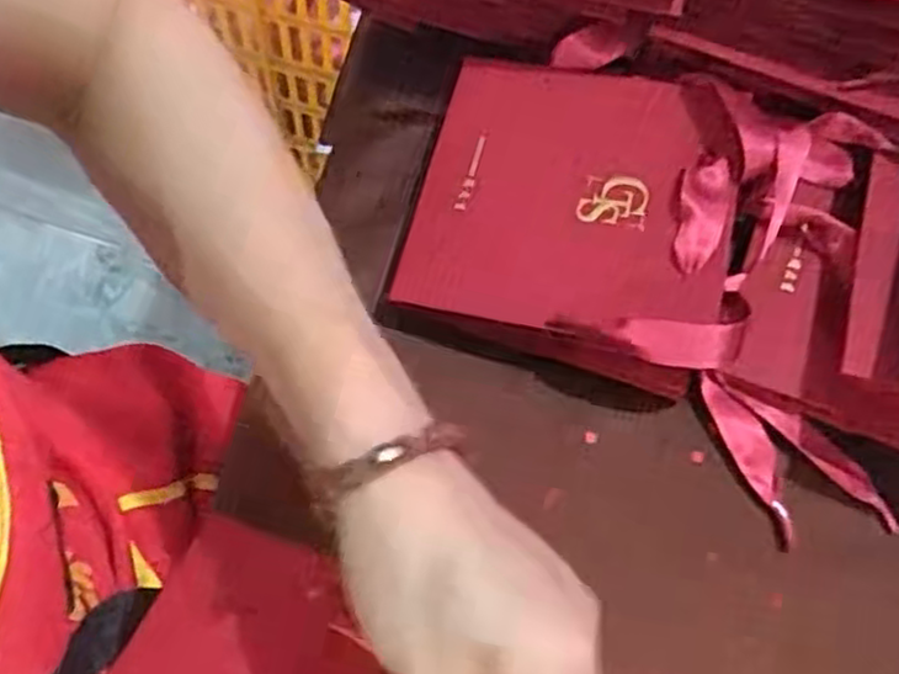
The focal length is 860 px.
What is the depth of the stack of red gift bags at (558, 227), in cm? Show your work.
Edges: (423, 174), (727, 274)
Physical size: about 14.4 cm
Size in pixels = sqrt((727 - 423)^2 + (274 - 174)^2) = 320 px
Distance = focal length * physical size / size in pixels = 860 * 14.4 / 320 = 38.7 cm
